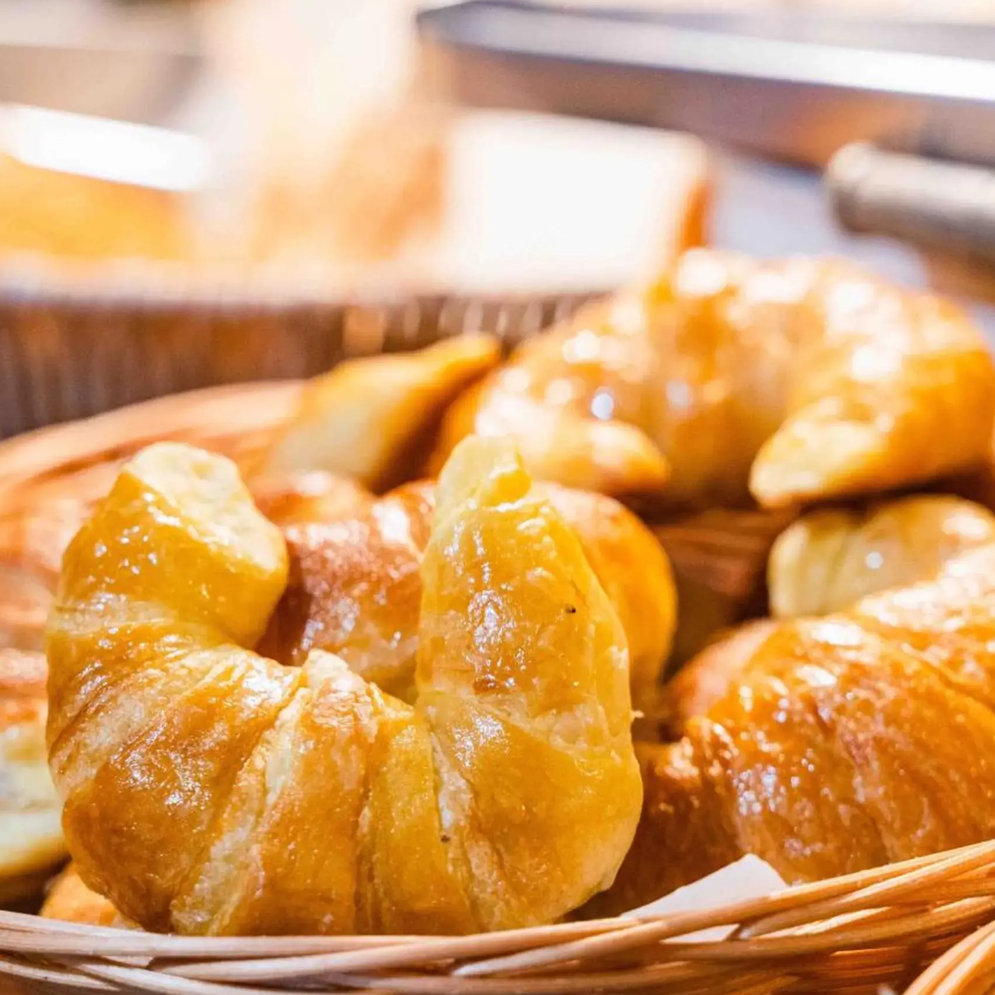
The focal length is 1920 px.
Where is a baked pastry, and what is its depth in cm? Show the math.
Position in the image: (316, 734)
Opposite edges: (48, 686), (630, 749)
Apparent size = √((630 − 48)² + (749 − 686)²) = 585 px
True size ≈ 10.2 cm
Distance = focal length × true size ÷ apparent size = 1920 × 10.2 ÷ 585 = 33.5 cm
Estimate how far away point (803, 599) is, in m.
0.412
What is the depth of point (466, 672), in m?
0.335
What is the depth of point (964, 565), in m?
0.390
